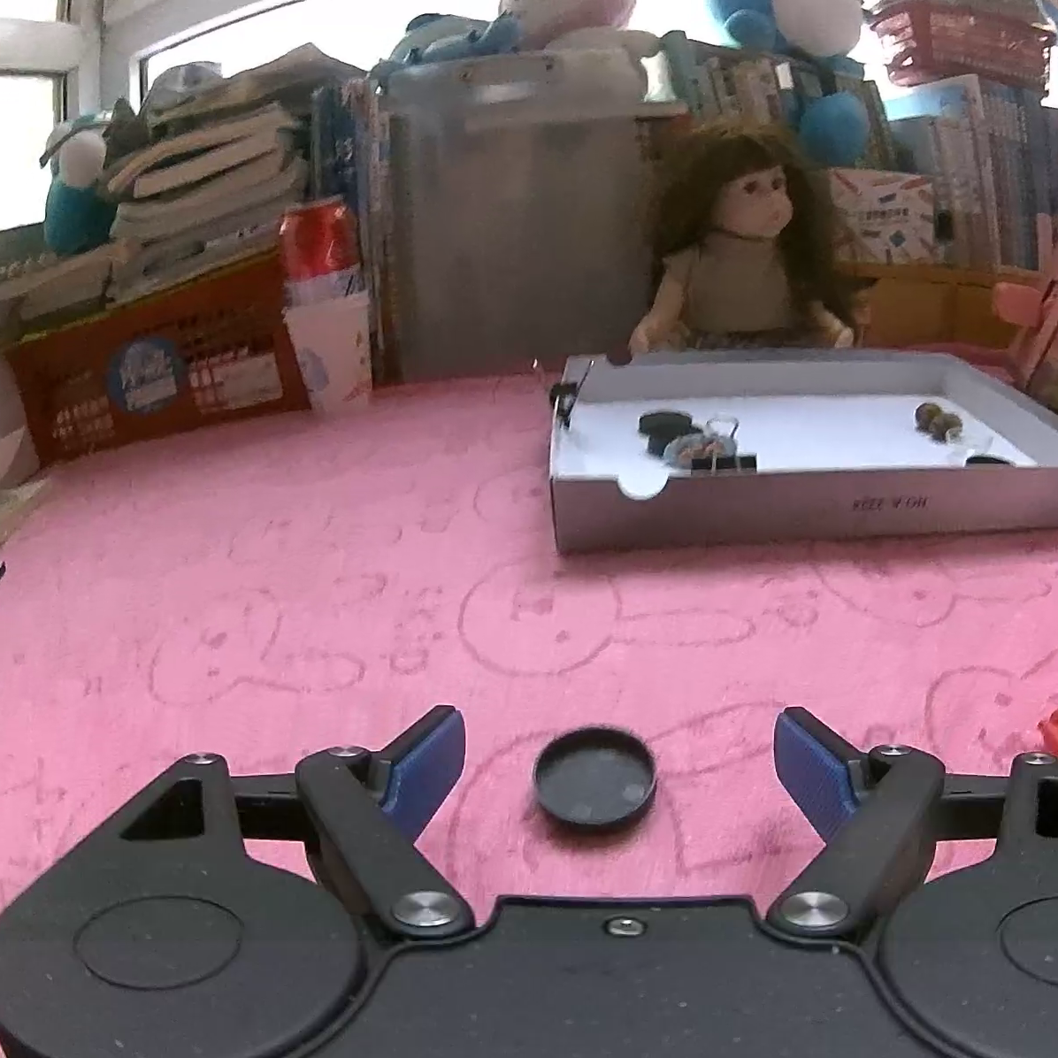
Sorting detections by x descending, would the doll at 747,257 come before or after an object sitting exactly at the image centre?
before

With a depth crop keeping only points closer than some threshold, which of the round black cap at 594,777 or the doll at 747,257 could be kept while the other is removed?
the round black cap

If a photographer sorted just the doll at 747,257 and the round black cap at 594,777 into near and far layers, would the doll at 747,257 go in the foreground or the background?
the background

